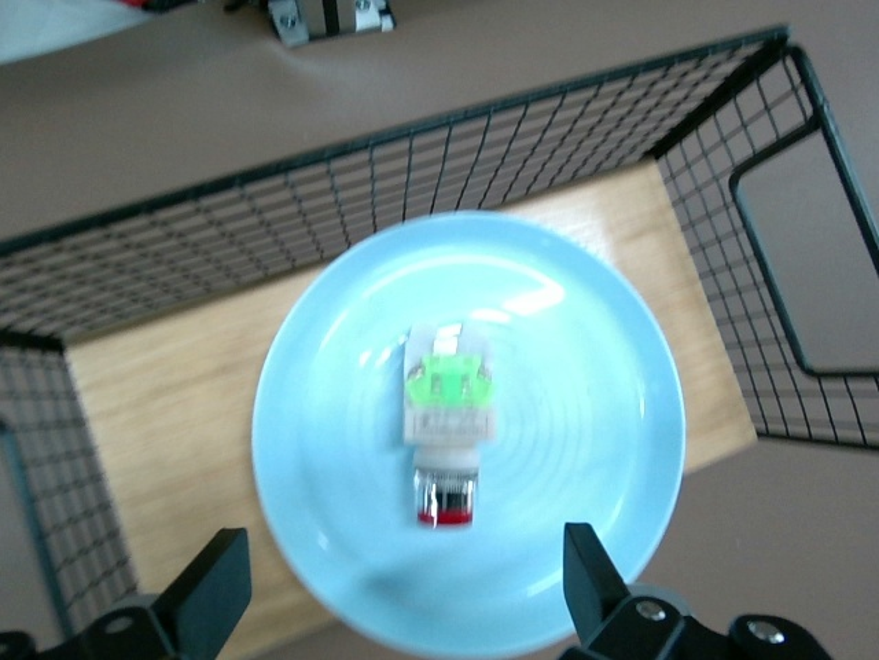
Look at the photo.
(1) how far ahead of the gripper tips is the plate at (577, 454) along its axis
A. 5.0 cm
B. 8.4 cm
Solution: B. 8.4 cm
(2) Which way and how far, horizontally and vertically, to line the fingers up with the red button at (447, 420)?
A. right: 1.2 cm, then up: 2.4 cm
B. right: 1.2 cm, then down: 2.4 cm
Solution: A. right: 1.2 cm, then up: 2.4 cm
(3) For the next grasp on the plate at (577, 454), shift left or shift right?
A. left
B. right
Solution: B. right
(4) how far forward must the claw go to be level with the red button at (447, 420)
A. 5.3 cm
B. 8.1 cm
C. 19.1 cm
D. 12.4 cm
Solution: A. 5.3 cm
